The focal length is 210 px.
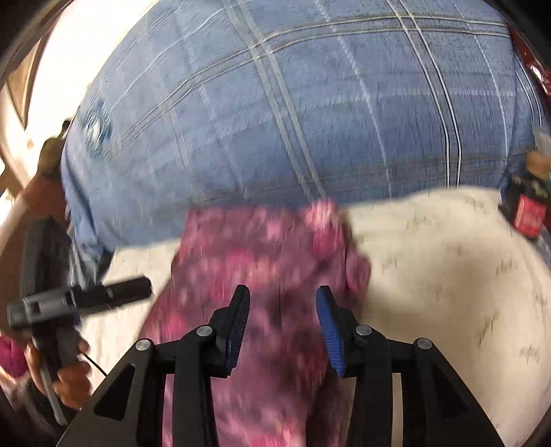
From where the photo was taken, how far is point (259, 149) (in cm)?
20.3

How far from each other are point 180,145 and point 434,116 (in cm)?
28.4

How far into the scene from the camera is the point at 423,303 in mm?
118

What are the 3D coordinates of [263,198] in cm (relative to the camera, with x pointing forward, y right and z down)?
(23.4, -1.6, -4.0)

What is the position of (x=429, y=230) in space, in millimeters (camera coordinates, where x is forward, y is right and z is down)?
(151, 133, -3)

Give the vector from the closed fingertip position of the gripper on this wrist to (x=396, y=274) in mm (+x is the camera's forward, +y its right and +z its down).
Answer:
(15, 91, -5)

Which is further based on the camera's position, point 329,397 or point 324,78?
point 324,78

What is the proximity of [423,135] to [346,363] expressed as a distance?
19.0cm

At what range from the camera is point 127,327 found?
0.244 m

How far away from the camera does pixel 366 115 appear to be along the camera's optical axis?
0.499 feet

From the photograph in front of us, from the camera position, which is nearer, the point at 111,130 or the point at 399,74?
the point at 399,74

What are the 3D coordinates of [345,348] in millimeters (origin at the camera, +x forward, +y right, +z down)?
(68, 25, 43)

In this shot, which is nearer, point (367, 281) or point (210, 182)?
point (367, 281)

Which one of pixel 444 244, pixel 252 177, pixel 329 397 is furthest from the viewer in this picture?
pixel 252 177

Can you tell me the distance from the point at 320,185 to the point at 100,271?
0.668 metres

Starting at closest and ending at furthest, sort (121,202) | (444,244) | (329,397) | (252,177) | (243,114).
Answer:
1. (329,397)
2. (444,244)
3. (243,114)
4. (252,177)
5. (121,202)

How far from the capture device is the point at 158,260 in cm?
32.8

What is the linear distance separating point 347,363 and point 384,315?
0.276 ft

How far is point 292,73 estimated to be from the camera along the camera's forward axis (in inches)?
5.96

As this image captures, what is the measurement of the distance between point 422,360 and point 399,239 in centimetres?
12.9

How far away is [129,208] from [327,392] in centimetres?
42.2

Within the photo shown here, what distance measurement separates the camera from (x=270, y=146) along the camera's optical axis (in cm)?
19.8

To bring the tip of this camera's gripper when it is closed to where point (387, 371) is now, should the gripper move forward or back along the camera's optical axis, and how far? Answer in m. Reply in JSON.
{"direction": "back", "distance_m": 0.079}

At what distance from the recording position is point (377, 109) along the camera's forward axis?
0.146 m

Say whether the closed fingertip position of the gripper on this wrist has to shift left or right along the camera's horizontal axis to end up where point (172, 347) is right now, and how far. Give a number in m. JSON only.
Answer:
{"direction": "left", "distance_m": 0.044}

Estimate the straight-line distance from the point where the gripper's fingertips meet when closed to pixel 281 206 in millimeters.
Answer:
124

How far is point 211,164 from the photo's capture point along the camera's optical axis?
231 mm
